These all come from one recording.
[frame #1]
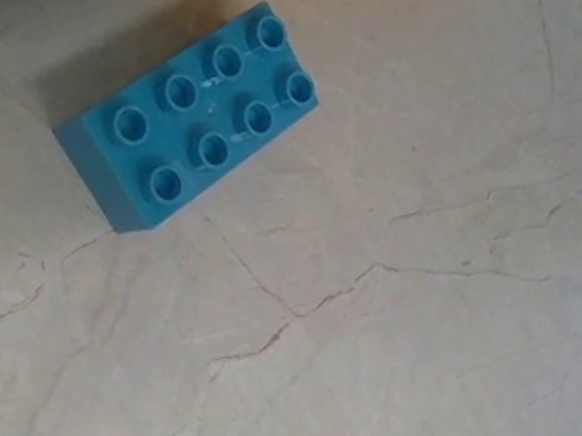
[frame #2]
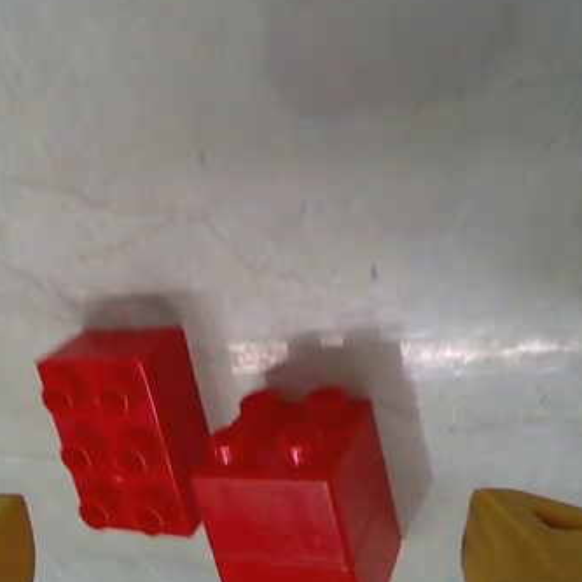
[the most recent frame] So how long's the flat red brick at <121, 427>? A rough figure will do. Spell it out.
five centimetres
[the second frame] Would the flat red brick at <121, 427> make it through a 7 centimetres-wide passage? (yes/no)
yes
